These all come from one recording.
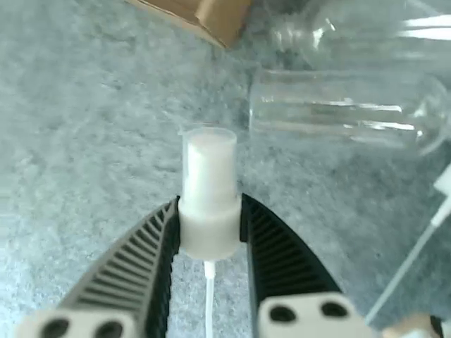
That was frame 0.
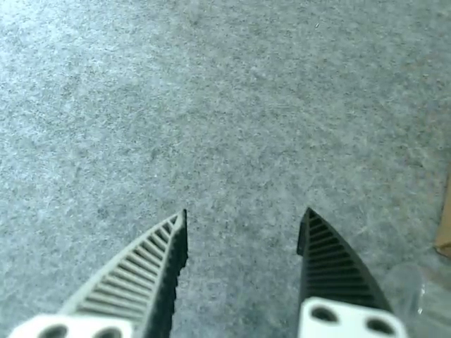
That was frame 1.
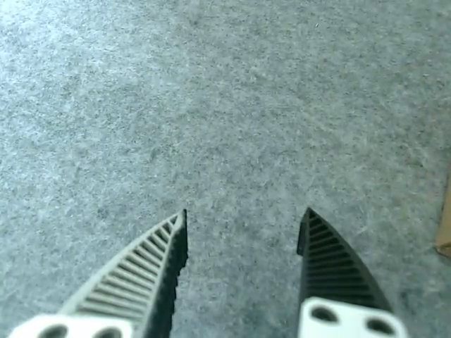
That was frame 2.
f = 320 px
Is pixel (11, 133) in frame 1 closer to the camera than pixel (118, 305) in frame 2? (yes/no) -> no
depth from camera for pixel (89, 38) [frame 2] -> 7.7 in
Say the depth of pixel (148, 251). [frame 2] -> 4.2 in
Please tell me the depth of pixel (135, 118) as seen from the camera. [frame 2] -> 7.2 in
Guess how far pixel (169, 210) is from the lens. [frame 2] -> 6.8 in
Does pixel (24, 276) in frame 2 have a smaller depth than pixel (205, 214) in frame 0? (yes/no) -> no
